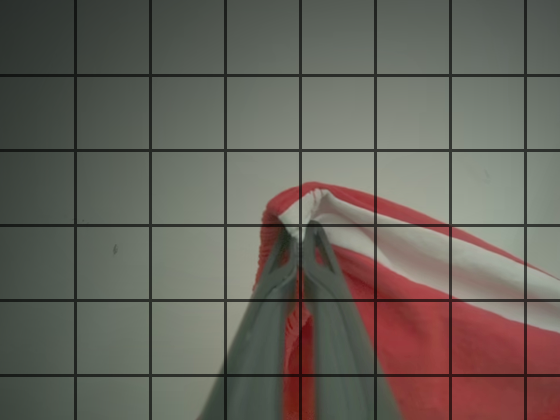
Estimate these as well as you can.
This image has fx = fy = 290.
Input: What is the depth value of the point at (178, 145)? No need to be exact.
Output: About 30cm from the camera.
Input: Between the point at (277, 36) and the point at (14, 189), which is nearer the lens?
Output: Going with the point at (14, 189).
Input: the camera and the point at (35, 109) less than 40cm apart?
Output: yep
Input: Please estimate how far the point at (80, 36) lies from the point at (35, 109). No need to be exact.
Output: 8cm
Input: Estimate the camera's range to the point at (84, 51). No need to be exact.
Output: Roughly 26cm from the viewpoint.
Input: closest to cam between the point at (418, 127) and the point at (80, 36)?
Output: The point at (80, 36) is nearer the lens.
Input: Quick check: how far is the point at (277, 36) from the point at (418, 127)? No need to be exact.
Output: approx 25cm
